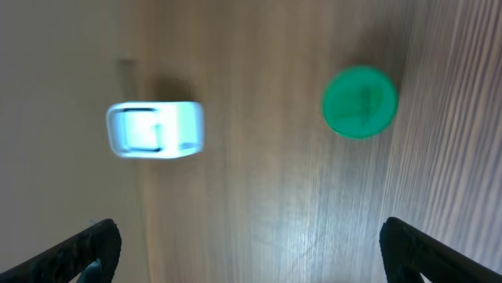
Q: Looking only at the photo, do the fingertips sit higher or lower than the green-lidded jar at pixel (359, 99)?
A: lower
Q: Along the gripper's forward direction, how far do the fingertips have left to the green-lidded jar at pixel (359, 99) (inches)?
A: 6.3 in
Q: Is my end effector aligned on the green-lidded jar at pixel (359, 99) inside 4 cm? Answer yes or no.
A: no
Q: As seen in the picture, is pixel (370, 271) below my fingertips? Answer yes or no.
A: yes
